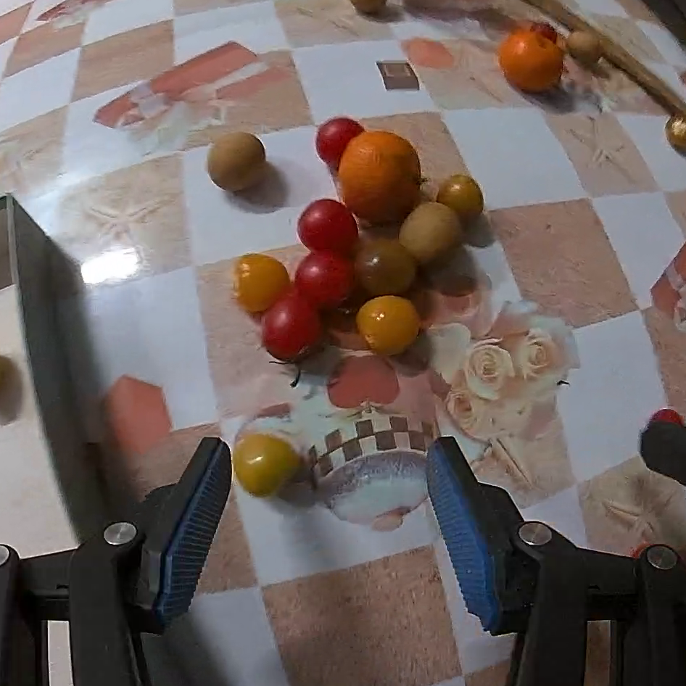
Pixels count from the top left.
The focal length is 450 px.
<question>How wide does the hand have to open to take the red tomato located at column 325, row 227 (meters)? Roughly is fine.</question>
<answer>About 0.02 m, judging by the image.</answer>
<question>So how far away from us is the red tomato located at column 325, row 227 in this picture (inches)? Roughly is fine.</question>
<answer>It's roughly 7 in from the lens.</answer>
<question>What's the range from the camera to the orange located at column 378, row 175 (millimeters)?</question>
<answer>The camera is 158 mm from the orange located at column 378, row 175.</answer>
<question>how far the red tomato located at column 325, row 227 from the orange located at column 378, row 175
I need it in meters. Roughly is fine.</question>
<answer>Roughly 0.03 m in a straight line.</answer>
